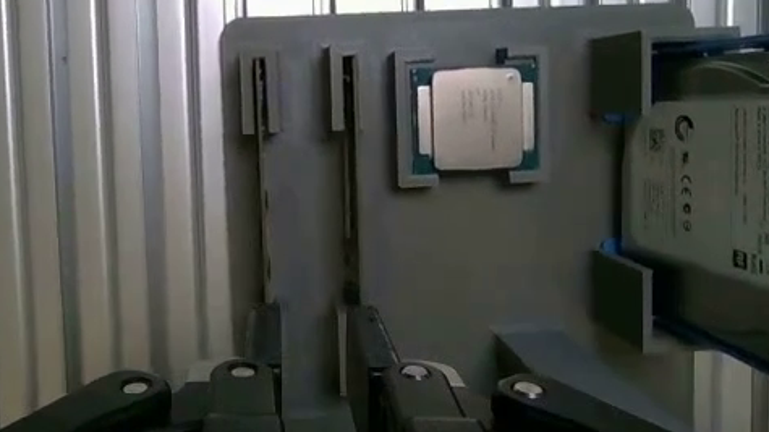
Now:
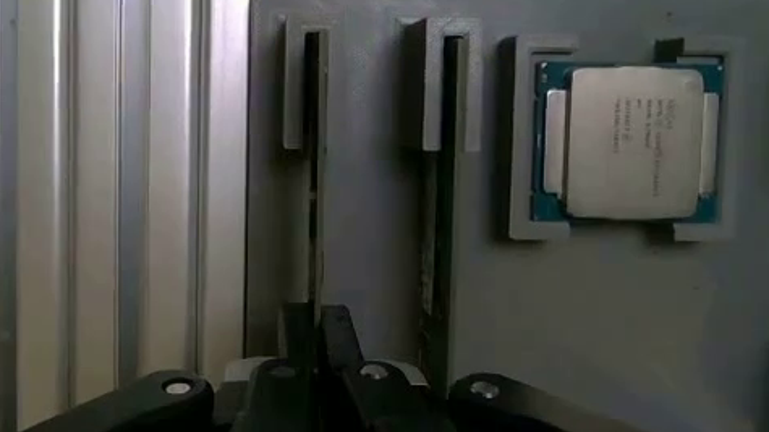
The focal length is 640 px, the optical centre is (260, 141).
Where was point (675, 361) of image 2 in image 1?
[523, 266]
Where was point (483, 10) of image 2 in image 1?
[373, 35]
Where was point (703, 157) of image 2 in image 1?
[525, 126]
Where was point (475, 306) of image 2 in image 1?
[383, 233]
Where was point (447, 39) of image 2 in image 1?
[344, 58]
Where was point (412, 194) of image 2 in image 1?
[336, 160]
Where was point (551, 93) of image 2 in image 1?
[420, 88]
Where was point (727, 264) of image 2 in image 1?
[555, 198]
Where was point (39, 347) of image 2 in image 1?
[94, 274]
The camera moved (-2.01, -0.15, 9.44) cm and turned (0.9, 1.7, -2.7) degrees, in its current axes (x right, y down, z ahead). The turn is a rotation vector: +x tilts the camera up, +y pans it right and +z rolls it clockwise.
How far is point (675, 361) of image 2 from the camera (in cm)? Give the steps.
In image 1: (523, 266)
Lens distortion: small
Without the rotation = (523, 266) rotated by (-0.9, -1.7, 2.7) degrees = (496, 287)
Parallax in x = 496 - 675 = -179 px
Pixels from centre = 496 - 260 = 236 px
Depth = (focal length * move right - pixels from centre * move ahead) / parallax = (640 * (-2.01) - 236 * 9.44) / (-179) = (-1286.4 - 2227.84) / (-179) = -3514.24 / (-179) = 19.6 cm
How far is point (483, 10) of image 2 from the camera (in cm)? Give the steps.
In image 1: (373, 35)
Lens distortion: small
Without the rotation = (373, 35) rotated by (-0.9, -1.7, 2.7) degrees = (358, 51)
Parallax in x = 358 - 483 = -125 px
Pixels from centre = 358 - 260 = 98 px
Depth = (focal length * move right - pixels from centre * move ahead) / parallax = (640 * (-2.01) - 98 * 9.44) / (-125) = (-1286.4 - 925.12) / (-125) = -2211.52 / (-125) = 17.7 cm
